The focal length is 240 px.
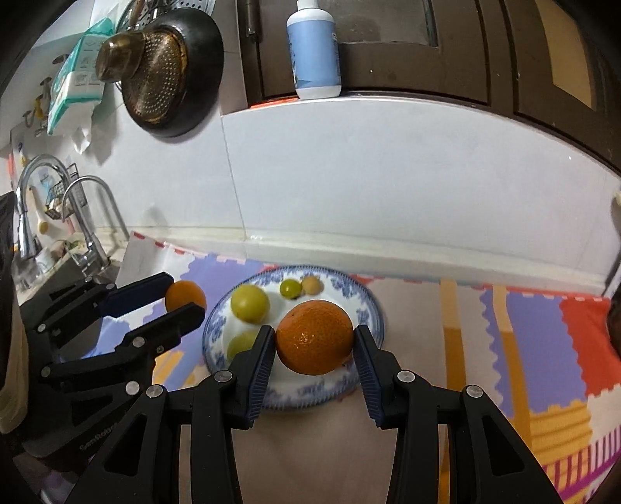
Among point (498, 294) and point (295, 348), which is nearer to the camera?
point (295, 348)

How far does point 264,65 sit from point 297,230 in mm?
273

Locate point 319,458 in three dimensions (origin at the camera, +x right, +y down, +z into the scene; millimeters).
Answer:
(5, 169, 161)

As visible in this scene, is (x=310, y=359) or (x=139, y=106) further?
(x=139, y=106)

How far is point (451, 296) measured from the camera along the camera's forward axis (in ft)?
0.952

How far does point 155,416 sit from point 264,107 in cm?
31.7

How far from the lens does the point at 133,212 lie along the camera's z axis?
0.448 m

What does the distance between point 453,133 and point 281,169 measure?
0.726 feet

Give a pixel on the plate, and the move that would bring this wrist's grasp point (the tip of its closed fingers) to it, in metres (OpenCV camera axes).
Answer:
(372, 306), offset (0.071, 0.012, 0.156)

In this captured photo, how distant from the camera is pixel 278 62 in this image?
0.254 metres

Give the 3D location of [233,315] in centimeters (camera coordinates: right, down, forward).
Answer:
(-10.6, 6.4, 29.9)

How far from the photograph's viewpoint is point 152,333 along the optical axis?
99 millimetres

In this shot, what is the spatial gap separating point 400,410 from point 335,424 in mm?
161

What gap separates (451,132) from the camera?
204 millimetres

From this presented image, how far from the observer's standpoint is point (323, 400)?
0.196 meters

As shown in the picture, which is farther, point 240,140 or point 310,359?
point 240,140

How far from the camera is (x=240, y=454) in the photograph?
6.42 inches

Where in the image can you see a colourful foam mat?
(524,329)

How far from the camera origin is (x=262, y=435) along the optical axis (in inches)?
7.10
